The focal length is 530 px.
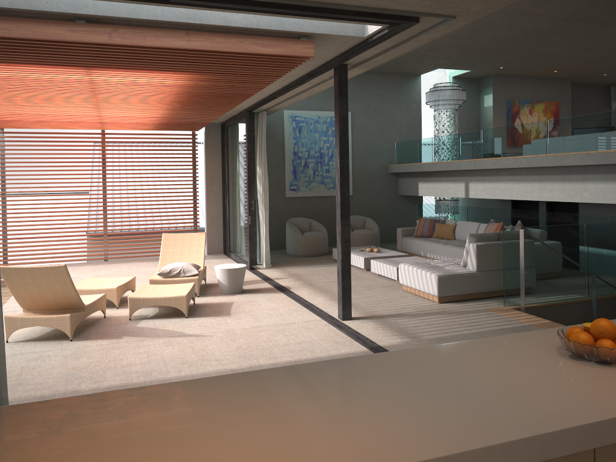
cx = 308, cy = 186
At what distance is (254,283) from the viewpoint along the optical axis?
8.57 m

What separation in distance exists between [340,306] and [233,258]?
5248mm

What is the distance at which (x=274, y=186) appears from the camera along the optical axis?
12475 mm

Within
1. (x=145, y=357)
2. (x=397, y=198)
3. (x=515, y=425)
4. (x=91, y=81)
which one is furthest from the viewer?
(x=397, y=198)

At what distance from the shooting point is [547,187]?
29.2 feet

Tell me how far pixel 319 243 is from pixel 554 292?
5284mm

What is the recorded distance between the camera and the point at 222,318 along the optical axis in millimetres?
6387

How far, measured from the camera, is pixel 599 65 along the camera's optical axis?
12979 millimetres

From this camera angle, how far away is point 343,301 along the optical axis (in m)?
6.11

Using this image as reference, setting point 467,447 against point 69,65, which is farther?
point 69,65

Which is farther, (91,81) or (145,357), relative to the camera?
(91,81)

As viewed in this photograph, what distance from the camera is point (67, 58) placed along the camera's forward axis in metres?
4.80

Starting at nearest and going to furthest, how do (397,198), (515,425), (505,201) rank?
(515,425) → (505,201) → (397,198)

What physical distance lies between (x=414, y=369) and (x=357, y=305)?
16.1ft

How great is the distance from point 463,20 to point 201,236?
556 cm

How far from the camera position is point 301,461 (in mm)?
1370

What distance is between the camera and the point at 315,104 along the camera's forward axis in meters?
12.8

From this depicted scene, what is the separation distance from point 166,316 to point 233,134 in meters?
5.11

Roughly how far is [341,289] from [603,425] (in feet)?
15.0

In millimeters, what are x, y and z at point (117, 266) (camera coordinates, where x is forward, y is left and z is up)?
(10578, 3801, -1588)

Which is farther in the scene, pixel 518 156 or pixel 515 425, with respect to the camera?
pixel 518 156

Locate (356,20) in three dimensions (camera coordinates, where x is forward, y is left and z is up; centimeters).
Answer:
(432, -39, 135)

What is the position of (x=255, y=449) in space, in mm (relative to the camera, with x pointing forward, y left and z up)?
(1435, 142, -709)
